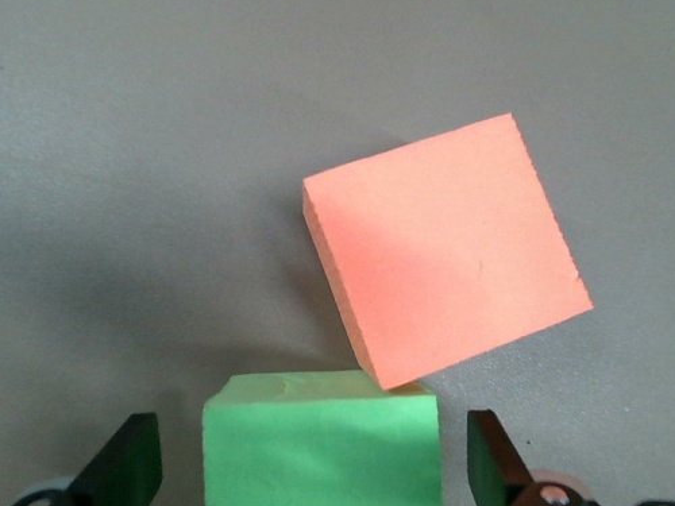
Input: In this photo, would you say the green block at <317, 451> is down or up from the orange block at <447, 250>?
Output: down
Input: Which side of the image should the orange block at <447, 250> move toward to become horizontally centred?
Output: left
Input: If the green block at <317, 451> were picked up and set down at the orange block at <447, 250>, which way would it have moved across the image: left or right?
Output: right
